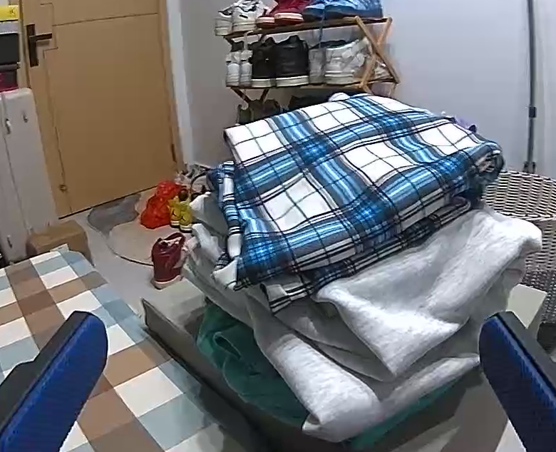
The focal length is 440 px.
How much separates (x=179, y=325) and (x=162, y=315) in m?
0.038

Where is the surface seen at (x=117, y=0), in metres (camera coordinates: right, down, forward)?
(-0.868, -1.178, 2.002)

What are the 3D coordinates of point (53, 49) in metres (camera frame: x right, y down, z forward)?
(-1.125, -0.848, 1.846)

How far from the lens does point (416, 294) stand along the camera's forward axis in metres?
0.320

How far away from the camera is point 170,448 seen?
38.6 cm

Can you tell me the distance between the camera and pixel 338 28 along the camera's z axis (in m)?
1.297

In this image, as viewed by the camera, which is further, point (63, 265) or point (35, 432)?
point (63, 265)

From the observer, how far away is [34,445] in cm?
7.4

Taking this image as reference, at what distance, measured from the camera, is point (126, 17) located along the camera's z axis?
2.064 m

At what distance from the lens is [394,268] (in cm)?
31.7

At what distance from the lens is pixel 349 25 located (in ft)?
4.147

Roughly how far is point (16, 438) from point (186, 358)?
447 mm

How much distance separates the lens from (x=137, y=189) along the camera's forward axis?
239.1 centimetres

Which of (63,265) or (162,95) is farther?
(162,95)

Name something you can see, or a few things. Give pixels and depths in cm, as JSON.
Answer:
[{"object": "blue plaid garment", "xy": [348, 183], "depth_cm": 35.0}, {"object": "door", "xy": [99, 19], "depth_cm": 196.9}, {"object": "white suitcase", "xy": [4, 169], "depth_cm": 141.9}, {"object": "shoe rack", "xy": [311, 48], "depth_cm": 135.3}]

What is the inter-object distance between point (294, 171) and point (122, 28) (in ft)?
7.007

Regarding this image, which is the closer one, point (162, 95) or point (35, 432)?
point (35, 432)

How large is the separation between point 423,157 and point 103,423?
0.420 metres
